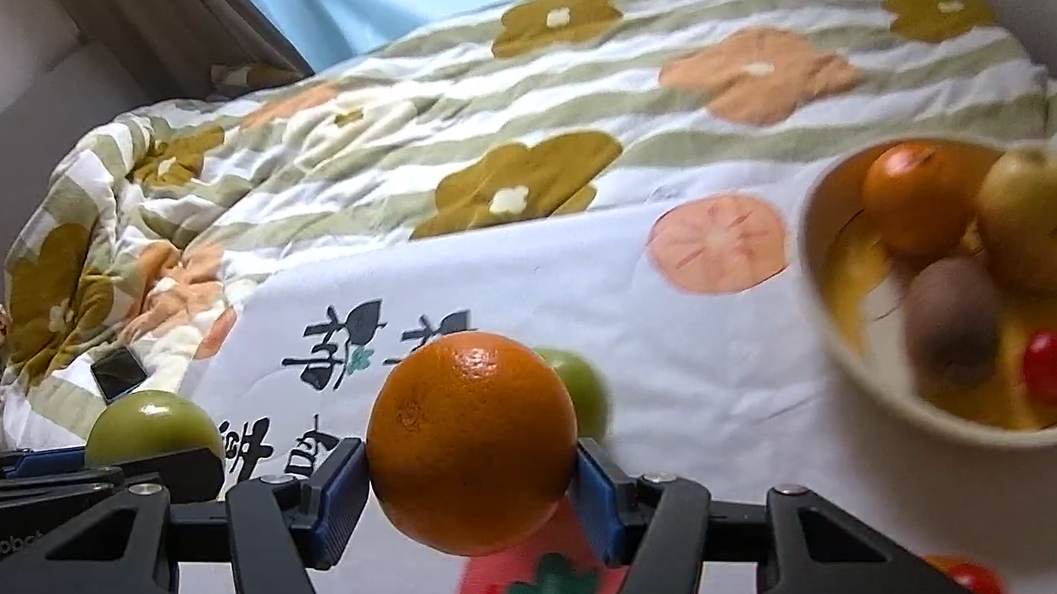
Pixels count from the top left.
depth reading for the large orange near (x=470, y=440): 118 mm
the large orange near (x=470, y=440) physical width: 46 mm
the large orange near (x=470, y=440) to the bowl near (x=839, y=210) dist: 259 mm
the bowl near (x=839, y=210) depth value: 268 mm
